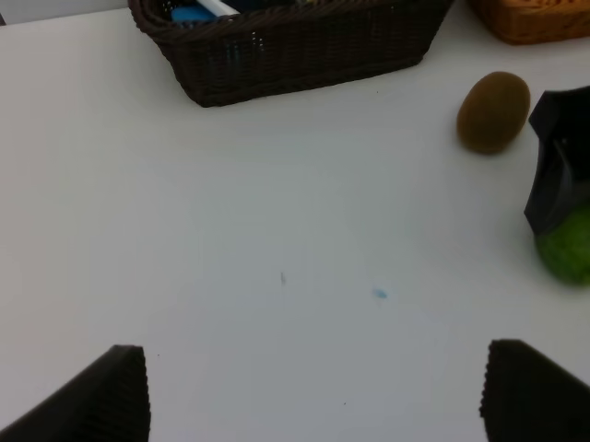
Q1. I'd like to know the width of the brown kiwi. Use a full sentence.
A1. Side to side, the width of the brown kiwi is about 0.054 meters.

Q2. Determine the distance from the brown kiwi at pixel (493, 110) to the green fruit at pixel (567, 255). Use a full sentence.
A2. Going straight from the brown kiwi to the green fruit covers 0.143 meters.

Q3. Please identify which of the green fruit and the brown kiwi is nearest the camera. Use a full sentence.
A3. Looking at the green fruit and the brown kiwi, the camera sits closer to the green fruit.

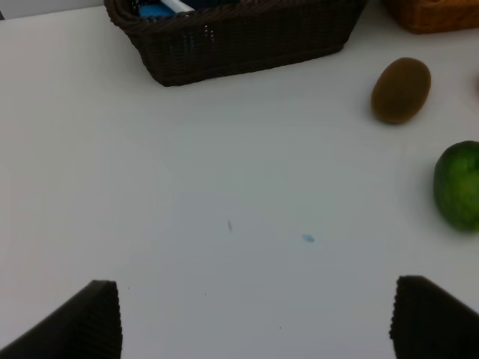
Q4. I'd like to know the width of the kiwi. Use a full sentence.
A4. Side to side, the width of the kiwi is about 0.054 meters.

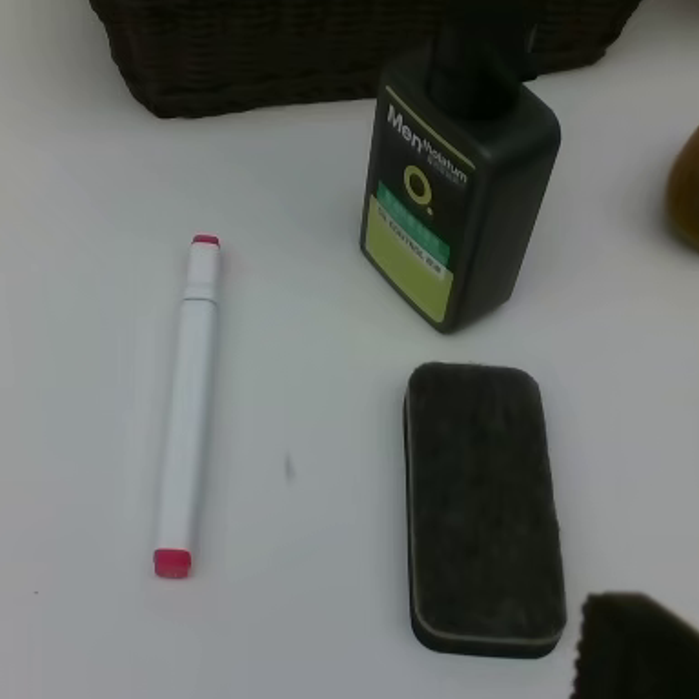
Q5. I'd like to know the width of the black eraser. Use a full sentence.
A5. Side to side, the width of the black eraser is about 0.051 meters.

